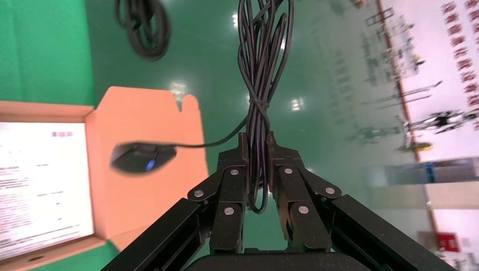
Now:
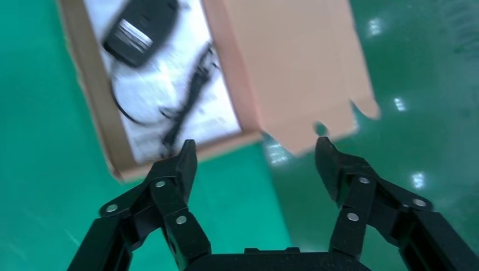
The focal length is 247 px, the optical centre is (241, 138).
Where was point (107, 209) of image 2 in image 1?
on the gripper
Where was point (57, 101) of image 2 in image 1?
out of view
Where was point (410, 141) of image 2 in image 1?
[252, 229]
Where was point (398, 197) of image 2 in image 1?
on the gripper
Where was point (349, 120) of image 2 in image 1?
hidden
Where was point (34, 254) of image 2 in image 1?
out of view
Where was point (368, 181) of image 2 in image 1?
on the gripper
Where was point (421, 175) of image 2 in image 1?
hidden
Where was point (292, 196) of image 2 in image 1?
out of view
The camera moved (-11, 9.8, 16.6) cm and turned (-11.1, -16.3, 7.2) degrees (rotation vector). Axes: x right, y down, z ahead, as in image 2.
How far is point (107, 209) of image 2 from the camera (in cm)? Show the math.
In image 1: it moves with the camera, so can't triangulate
Estimated depth: about 9.6 cm
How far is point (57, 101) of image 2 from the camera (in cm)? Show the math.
In image 1: out of view, so can't triangulate
Estimated depth: about 25.6 cm
